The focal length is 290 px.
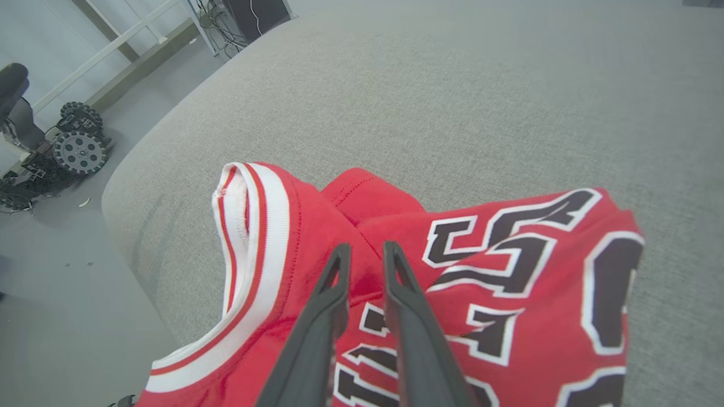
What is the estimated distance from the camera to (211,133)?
344 millimetres

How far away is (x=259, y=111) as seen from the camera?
330mm

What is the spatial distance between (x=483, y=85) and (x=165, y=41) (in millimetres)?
2174

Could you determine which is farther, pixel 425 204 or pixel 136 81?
pixel 136 81

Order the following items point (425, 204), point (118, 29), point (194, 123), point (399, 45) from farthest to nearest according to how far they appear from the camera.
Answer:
1. point (118, 29)
2. point (194, 123)
3. point (399, 45)
4. point (425, 204)

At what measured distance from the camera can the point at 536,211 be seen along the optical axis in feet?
0.348

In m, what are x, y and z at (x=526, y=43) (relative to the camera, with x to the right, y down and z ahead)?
(0.147, -0.143, 0.248)

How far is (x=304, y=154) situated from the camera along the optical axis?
25.3cm

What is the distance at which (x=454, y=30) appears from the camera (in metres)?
0.302

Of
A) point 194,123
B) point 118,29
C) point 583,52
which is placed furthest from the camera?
point 118,29

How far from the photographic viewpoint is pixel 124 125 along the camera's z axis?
140.9cm

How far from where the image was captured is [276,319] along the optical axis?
4.56 inches

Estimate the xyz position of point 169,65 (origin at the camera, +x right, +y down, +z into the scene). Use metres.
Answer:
(-1.180, -0.850, 1.707)

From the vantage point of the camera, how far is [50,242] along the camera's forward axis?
111.3cm

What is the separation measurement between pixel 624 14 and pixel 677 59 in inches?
3.32

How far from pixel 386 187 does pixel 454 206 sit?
44 mm

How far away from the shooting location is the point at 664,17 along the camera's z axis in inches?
8.75

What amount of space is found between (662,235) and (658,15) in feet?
0.760

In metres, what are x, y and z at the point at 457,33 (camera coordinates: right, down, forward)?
(0.101, -0.179, 0.296)

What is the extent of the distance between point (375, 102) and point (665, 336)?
0.239 meters

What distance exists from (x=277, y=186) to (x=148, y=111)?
1714 mm

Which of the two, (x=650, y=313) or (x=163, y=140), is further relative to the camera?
(x=163, y=140)

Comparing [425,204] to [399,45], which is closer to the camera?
[425,204]
